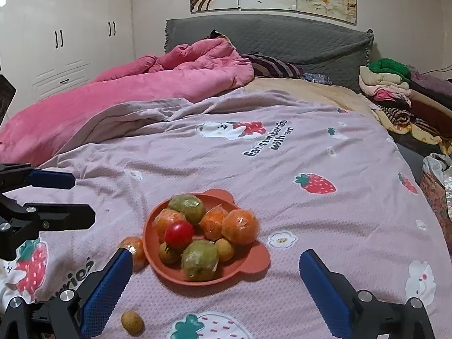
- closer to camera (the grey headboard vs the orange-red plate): the orange-red plate
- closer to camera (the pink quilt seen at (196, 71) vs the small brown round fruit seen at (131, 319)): the small brown round fruit
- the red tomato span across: 2.9 centimetres
